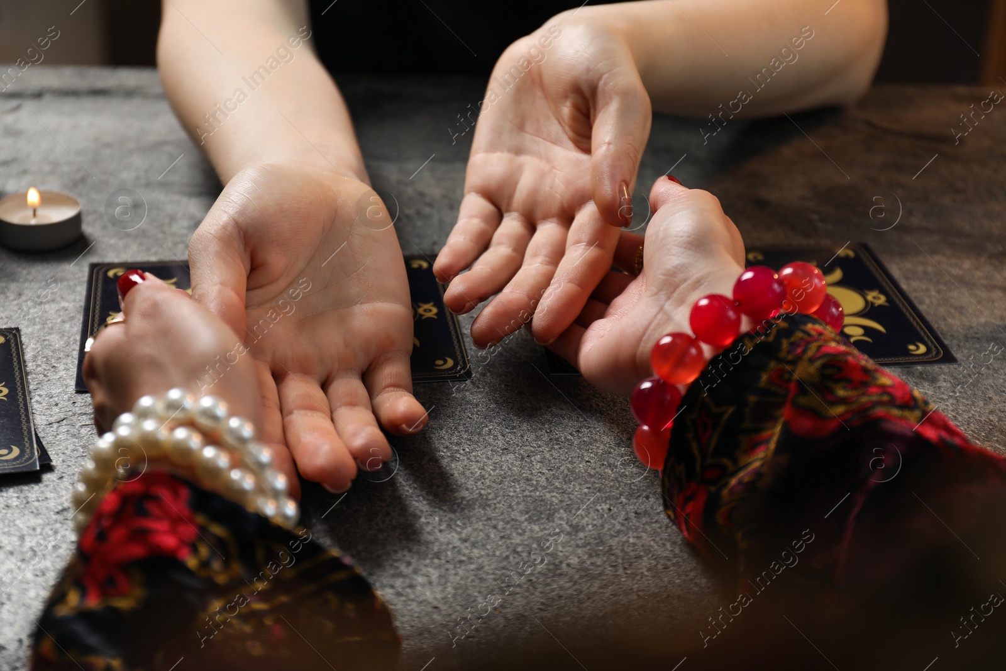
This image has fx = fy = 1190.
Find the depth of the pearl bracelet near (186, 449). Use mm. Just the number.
381
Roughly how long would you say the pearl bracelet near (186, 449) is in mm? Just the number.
64
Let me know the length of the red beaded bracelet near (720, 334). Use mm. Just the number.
88
